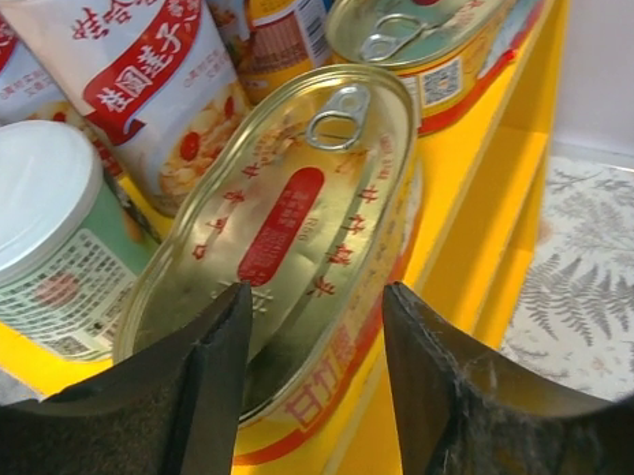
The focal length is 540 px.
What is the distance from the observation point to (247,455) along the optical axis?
6.35 inches

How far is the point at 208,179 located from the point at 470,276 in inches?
9.04

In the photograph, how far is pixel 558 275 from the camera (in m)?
0.552

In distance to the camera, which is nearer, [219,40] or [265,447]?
[265,447]

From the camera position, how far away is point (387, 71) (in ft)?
0.655

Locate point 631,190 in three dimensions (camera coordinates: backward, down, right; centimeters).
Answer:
(-58.5, -5.2, 34.9)

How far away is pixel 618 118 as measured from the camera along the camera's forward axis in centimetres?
59.5

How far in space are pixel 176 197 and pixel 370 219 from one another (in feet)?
0.313

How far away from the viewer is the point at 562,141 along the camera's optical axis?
64.5 cm

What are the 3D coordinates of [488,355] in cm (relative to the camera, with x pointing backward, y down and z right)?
(-9.2, 2.0, 3.0)

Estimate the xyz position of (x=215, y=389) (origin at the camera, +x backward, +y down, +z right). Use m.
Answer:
(-0.095, 0.027, -0.018)

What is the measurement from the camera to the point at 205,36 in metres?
0.190

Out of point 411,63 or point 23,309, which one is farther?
point 411,63

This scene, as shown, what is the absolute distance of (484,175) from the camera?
16.12 inches

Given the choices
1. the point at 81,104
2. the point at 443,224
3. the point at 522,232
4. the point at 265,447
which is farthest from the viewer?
the point at 522,232

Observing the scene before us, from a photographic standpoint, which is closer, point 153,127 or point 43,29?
point 43,29

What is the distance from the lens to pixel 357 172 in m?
0.182

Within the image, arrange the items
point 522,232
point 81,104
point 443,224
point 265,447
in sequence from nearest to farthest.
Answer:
point 265,447
point 81,104
point 443,224
point 522,232

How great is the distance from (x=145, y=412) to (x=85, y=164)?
0.131 metres

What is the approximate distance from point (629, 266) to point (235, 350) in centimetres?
53.8

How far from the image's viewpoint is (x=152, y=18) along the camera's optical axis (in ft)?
0.559

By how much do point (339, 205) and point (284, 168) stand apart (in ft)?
0.095

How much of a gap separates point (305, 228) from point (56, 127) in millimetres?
95
